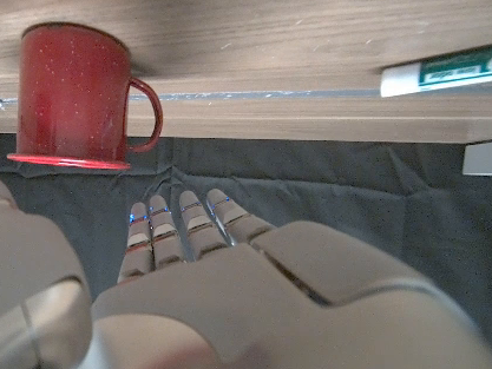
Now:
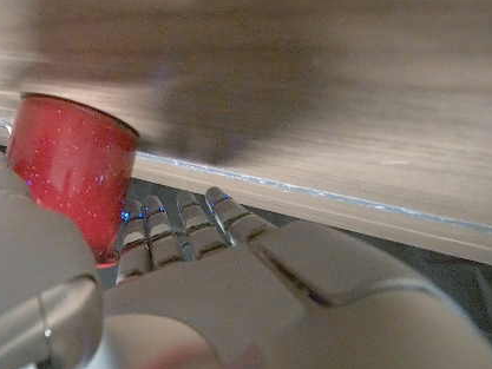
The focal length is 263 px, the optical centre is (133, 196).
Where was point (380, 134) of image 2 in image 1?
[200, 26]
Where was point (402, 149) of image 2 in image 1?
[218, 34]
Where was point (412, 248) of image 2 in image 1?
[341, 142]
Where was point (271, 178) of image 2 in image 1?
[191, 90]
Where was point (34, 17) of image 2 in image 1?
out of view
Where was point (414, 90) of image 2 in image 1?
out of view
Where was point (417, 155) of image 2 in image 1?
[229, 36]
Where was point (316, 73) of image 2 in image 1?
out of view
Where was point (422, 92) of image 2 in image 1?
out of view
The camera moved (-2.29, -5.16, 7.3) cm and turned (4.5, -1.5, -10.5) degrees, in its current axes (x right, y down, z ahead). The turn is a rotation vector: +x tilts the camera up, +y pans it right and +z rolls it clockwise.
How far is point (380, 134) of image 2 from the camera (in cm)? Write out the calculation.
Match in image 1: (200, 26)
Lens distortion: small, but non-square pixels can throw off triangulation
Estimated depth ≈ 8.6 cm
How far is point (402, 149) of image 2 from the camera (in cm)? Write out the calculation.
Match in image 1: (218, 34)
Lens distortion: small, but non-square pixels can throw off triangulation
Estimated depth ≈ 9.1 cm
